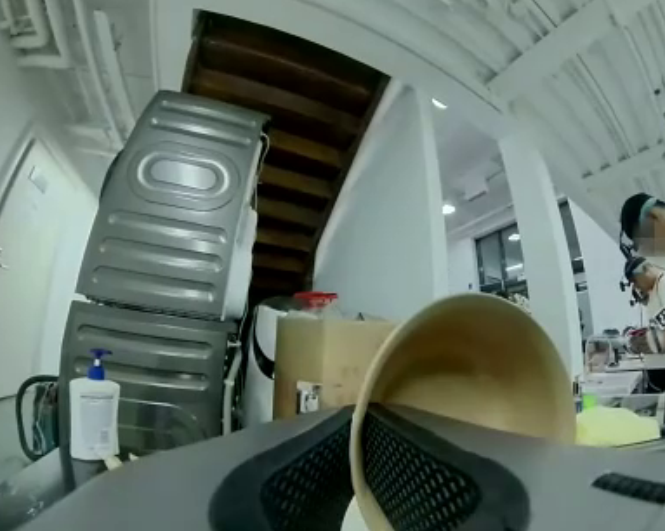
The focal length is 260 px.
Tell me how far into the scene the surface at (320, 299) sits, measured from the camera. No need to be exact. Answer in a sentence. The camera is separated from the surface at (320, 299) by 37 in.
distance the surface at (320, 299) and the surface at (464, 49)
No need to be exact. Answer in a sentence. The segment joining the surface at (320, 299) and the surface at (464, 49) has a length of 70 in.
So how far away from us is the surface at (464, 49) in this picture? No need to be exact. Answer in a sentence. The surface at (464, 49) has a depth from the camera of 50 in.
What distance is the surface at (205, 429) from the camera at? No need to be exact. Answer in a sentence. The camera sees the surface at (205, 429) at a depth of 26 in.
distance from camera to the surface at (216, 174)? No need to be exact. Answer in a sentence. The distance from the camera to the surface at (216, 174) comes out to 34 in.
